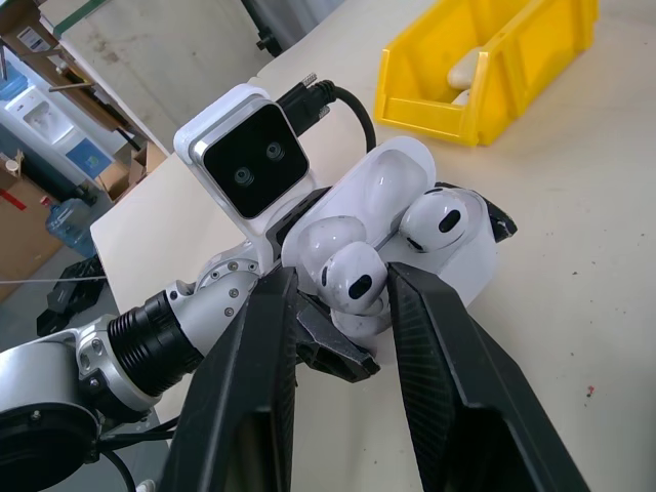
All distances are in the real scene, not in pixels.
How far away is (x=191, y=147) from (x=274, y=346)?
124 millimetres

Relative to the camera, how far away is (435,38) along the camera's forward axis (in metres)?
0.38

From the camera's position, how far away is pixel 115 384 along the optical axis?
0.22 m

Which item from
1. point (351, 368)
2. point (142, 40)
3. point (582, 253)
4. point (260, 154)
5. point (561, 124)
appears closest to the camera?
point (351, 368)

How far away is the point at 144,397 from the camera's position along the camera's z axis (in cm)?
23.2

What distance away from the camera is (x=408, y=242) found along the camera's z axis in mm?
115

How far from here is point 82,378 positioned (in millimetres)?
223

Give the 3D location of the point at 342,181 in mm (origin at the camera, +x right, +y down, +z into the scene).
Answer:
(6, -19, 119)

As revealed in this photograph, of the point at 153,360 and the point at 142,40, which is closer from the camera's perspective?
the point at 153,360

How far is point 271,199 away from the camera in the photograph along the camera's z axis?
0.606 ft

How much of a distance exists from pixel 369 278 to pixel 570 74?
0.33m

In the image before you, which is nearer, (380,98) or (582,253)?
(582,253)

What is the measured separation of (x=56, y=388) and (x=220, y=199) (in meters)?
0.14

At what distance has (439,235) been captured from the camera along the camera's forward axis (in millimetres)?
107

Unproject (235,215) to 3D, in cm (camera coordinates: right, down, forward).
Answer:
(-3.9, -1.4, 18.1)

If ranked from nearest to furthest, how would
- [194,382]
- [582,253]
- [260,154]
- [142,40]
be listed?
[194,382] < [260,154] < [582,253] < [142,40]

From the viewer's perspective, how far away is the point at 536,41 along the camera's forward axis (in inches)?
11.89

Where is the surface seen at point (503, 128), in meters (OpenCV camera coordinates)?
(0.143, -0.093, 0.320)

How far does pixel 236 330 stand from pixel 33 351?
0.22m

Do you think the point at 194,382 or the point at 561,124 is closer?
the point at 194,382

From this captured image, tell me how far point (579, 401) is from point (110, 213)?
691 millimetres

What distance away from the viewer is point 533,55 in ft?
1.00
